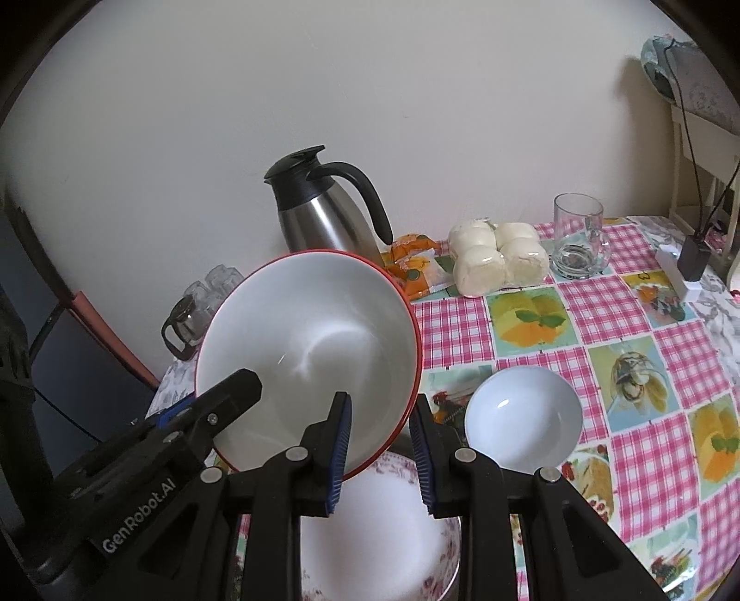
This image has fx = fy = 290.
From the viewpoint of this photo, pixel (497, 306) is 38 cm away.
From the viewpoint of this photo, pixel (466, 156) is 43 cm away.
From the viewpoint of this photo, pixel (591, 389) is 25 cm away.
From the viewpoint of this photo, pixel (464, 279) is 38 cm away.
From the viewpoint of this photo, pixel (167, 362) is 112 cm away.
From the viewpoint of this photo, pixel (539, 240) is 36 cm away.
